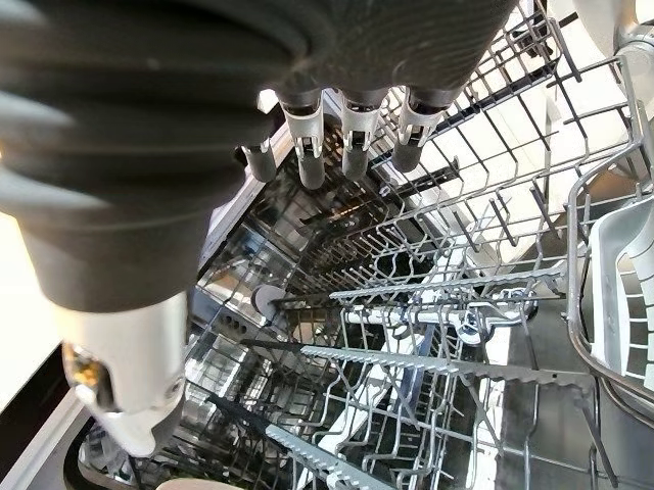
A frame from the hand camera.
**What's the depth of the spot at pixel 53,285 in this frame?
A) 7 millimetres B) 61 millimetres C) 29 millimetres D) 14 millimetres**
B

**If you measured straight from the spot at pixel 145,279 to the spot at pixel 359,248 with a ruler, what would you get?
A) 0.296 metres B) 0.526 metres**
B

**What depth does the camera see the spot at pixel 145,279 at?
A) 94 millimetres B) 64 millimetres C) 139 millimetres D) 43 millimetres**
B

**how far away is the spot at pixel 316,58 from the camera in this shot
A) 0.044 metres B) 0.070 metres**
B

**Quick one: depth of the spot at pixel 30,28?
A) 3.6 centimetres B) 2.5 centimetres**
A

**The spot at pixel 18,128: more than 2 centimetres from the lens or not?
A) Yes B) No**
A

